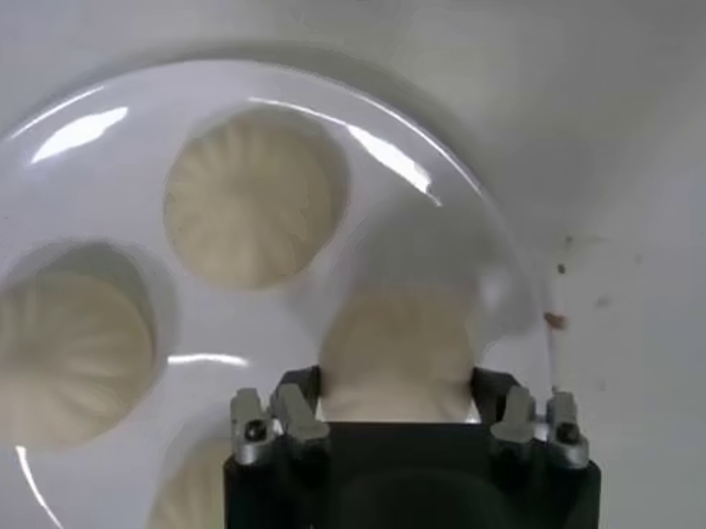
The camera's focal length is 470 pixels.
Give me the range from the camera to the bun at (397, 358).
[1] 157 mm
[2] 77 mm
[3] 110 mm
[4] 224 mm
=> 4
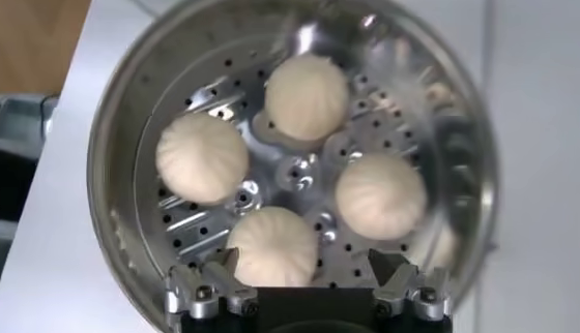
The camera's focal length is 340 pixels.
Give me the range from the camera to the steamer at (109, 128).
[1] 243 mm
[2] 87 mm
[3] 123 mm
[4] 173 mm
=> 1
